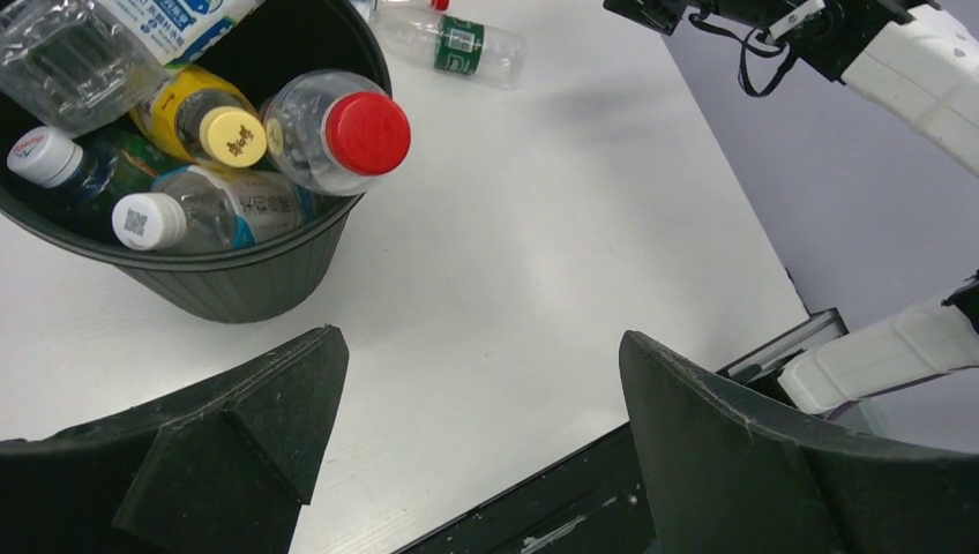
Prompt: With two side-by-side cameras at this spot, which would have the smaller pixel offset between views: the red-capped bottle at pixel (x=337, y=134) or the yellow bottle at pixel (x=200, y=113)?
Response: The yellow bottle

Prompt: If you faced the camera, which of your ears, right or left, would be nearer to the red-capped bottle at pixel (x=337, y=134)?
Response: Right

Prompt: Suppose the image were accidentally flipped top-to-bottom. On which side of centre would the red-capped bottle at pixel (x=337, y=134) then be, right or left?
Response: Left

Prompt: If depth keying removed only the more distant of the yellow bottle at pixel (x=200, y=113) and the red-capped bottle at pixel (x=337, y=134), would the red-capped bottle at pixel (x=337, y=134) disappear from the picture?
Response: No

